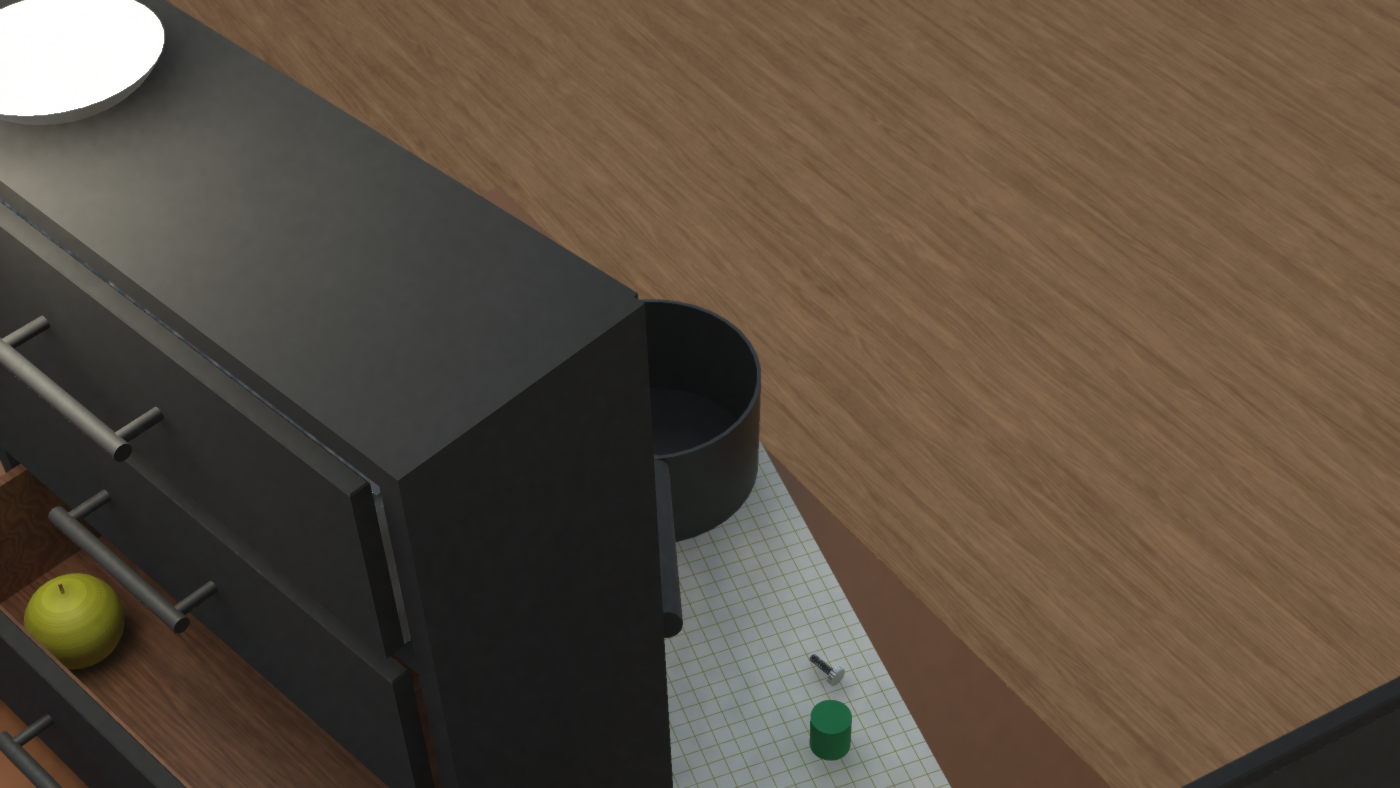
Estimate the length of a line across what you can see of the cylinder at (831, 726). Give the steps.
Physical span: about 4.0 cm
Opposite edges: (831, 700), (831, 760)
Apparent span = 760 - 700 = 60 px
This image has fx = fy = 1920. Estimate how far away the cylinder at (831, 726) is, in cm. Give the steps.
Distance from the camera = focal length * physical span / apparent span = 1920 * 4.0 / 60 = 128.0 cm
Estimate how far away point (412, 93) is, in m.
3.10
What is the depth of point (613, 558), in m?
1.05
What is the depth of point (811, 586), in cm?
139.7
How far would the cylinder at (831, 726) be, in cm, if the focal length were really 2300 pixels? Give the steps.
Distance from the camera = focal length * physical span / apparent span = 2300 * 4.0 / 60 = 153.3 cm
